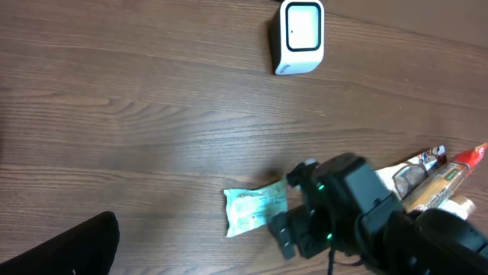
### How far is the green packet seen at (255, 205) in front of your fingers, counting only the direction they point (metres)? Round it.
0.29 metres

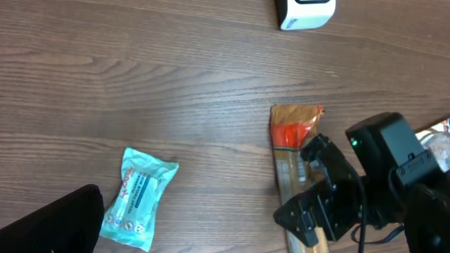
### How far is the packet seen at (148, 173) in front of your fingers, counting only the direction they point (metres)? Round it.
0.25 metres

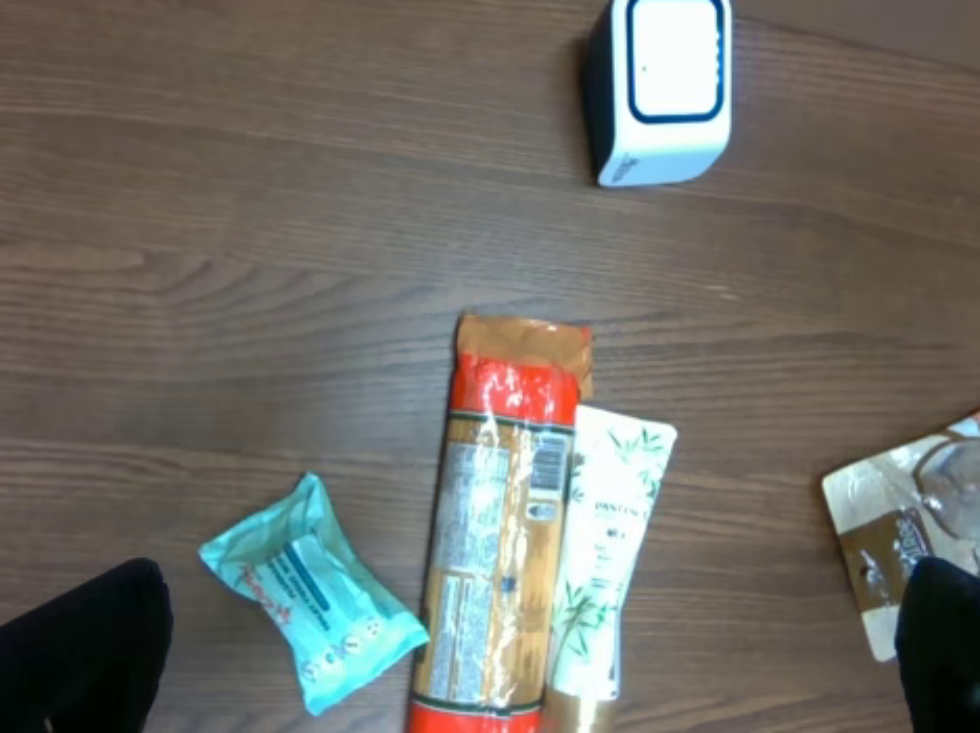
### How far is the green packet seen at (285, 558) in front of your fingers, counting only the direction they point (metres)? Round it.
0.24 metres

